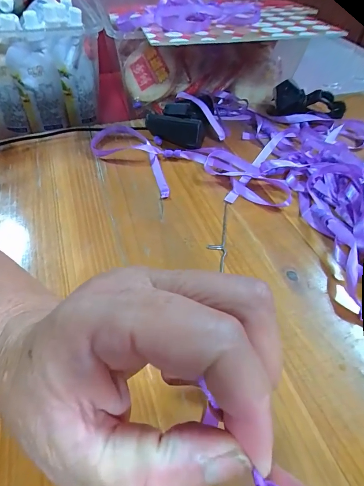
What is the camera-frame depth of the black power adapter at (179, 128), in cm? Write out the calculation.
Edges: (145, 125), (205, 125)
Actual size across the view ≈ 7.2 cm
Size in pixels = 205 - 145 = 60 px
Focal length ≈ 290 px
Distance from the camera = focal length · actual size / size in pixels = 290 · 7.2 / 60 = 34.8 cm
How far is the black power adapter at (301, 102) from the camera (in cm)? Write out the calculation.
Edges: (269, 105), (346, 108)
Actual size across the view ≈ 10.4 cm
Size in pixels = √((346 - 269)² + (108 - 105)²) = 77 px
Distance from the camera = focal length · actual size / size in pixels = 290 · 10.4 / 77 = 39.2 cm
